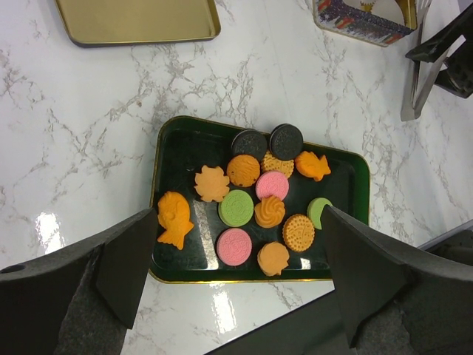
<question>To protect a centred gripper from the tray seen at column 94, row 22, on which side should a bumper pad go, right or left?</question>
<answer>Left.</answer>
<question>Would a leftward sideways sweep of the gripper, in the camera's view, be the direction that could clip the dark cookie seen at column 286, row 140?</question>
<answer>No.</answer>
